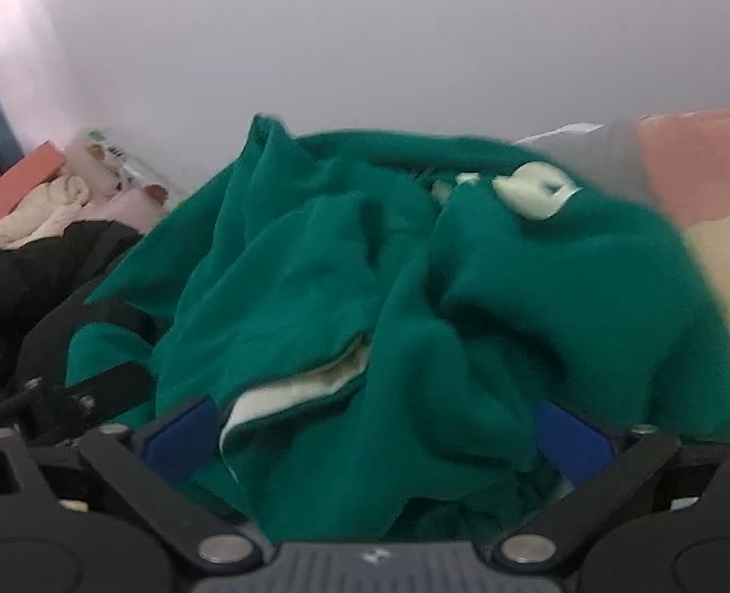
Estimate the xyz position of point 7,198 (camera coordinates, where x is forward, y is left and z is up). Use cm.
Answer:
(153.4, 130.5, 34.5)

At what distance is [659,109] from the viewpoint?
4.319 ft

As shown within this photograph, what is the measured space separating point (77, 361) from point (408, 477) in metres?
0.338

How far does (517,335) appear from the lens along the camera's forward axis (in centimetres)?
23.6

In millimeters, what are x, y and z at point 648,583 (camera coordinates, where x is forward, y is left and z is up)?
(46, -32, -33)

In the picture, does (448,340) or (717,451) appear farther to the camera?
(448,340)

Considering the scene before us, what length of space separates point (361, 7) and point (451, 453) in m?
1.468

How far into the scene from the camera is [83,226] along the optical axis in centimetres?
79.6

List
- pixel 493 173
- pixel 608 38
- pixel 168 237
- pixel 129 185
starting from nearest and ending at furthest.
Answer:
pixel 493 173 → pixel 168 237 → pixel 608 38 → pixel 129 185

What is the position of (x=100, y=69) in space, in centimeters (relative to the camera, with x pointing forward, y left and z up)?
(164.5, 101.0, 85.0)

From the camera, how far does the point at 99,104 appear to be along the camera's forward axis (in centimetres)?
173.7

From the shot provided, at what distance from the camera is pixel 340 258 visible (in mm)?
305

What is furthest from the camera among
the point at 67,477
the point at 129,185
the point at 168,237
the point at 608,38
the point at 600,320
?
the point at 129,185

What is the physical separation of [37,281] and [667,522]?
82.0 centimetres

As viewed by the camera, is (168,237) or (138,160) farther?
(138,160)

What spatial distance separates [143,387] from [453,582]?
19.3 cm

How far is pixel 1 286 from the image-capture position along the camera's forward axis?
61.6 cm

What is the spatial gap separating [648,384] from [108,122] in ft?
6.769

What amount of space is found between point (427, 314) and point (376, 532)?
104mm

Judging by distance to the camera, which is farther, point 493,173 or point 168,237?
point 168,237

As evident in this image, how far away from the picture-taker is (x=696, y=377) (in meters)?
0.222

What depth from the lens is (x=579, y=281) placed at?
0.225 meters

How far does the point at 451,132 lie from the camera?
153.7cm
